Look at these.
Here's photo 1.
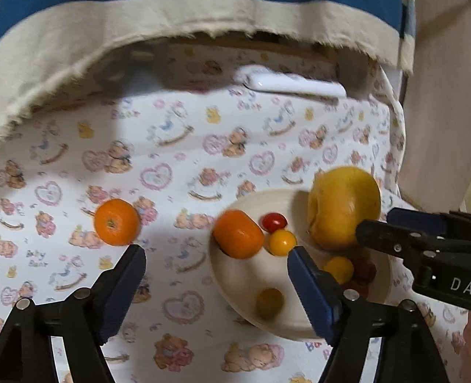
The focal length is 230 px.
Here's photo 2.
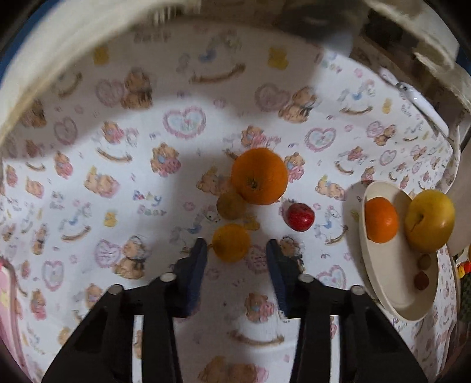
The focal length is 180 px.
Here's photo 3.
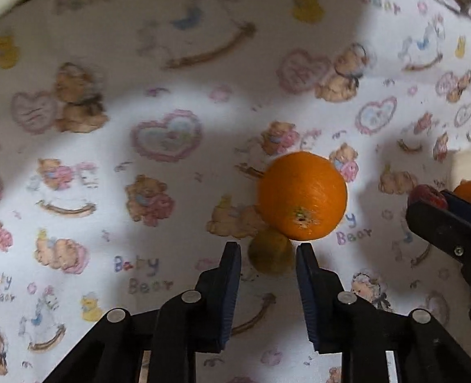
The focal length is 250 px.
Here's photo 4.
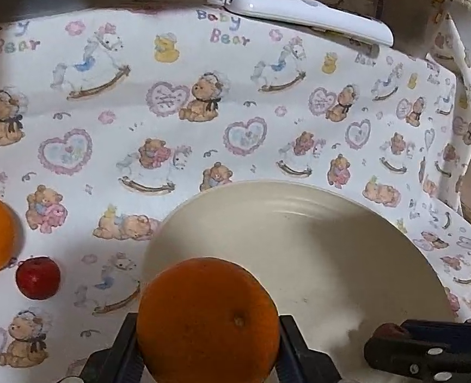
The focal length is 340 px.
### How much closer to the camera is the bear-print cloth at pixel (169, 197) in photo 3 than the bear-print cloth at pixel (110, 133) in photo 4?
5.8cm

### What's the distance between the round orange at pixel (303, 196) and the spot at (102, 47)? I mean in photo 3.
11.5cm

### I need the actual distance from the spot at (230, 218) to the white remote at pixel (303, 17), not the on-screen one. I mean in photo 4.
15.5cm

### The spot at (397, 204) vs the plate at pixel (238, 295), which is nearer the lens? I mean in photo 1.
the plate at pixel (238, 295)

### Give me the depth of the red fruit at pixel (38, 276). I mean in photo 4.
15.6cm

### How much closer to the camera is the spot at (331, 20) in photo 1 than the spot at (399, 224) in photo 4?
15.8cm

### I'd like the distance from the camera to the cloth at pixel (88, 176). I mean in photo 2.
14.9cm

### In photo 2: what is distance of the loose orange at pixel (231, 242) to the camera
12.4cm

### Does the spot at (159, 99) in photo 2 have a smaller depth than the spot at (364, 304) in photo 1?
no

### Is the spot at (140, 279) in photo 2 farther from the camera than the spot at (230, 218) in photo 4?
no

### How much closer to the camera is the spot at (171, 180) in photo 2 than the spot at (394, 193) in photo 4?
17.4cm

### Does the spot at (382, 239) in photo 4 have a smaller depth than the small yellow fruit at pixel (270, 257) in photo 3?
no

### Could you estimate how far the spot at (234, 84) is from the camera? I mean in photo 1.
26.0cm

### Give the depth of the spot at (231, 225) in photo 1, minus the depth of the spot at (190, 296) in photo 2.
13.0cm

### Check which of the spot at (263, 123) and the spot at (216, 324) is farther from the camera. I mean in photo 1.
the spot at (263, 123)

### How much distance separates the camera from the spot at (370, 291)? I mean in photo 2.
12.6cm

